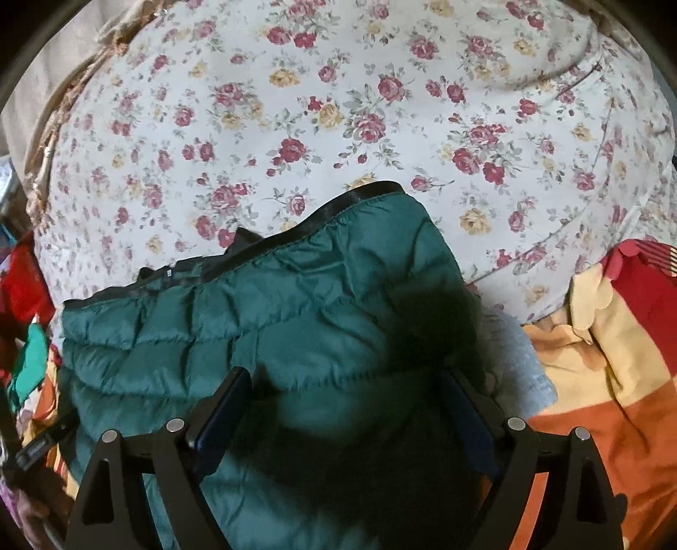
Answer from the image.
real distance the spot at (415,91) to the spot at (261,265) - 21.3 centimeters
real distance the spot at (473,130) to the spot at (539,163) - 7.0 centimeters
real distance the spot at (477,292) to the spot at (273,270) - 17.2 centimeters
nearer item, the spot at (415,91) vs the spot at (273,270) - the spot at (273,270)
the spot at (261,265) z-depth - 15.0 centimeters
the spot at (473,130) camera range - 18.3 centimeters
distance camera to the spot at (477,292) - 20.9 centimeters
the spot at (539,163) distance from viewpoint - 16.6 centimeters
